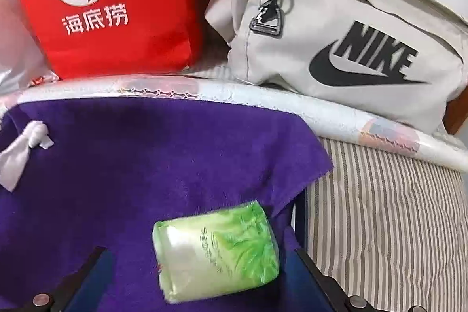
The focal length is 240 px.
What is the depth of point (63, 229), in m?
0.19
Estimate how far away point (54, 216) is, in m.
0.19
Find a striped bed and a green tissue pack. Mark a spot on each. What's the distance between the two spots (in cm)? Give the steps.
Striped bed: at (393, 212), depth ≈ 18.1 cm
Green tissue pack: at (218, 252), depth ≈ 14.8 cm
Gap in the image plane ≈ 17.7 cm
Depth gap = 18.1 - 14.8 = 3.3 cm
Distance = sqrt(gap in the image plane^2 + depth gap^2) = sqrt(17.7^2 + 3.3^2) = 18.0 cm
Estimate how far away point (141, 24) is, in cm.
22.5
